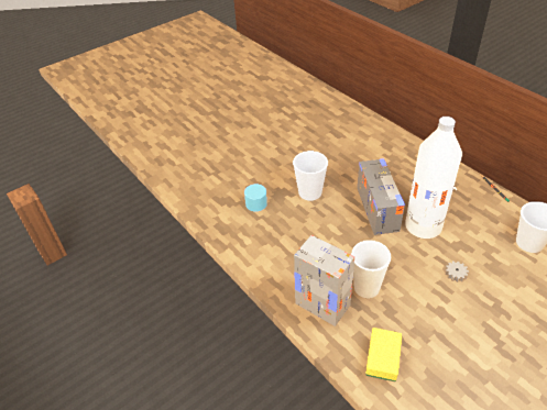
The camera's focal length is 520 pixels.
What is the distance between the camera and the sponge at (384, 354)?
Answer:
100 cm
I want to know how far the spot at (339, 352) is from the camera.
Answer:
104 cm
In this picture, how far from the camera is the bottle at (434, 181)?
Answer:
111 cm
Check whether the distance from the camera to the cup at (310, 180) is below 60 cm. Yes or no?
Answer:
No
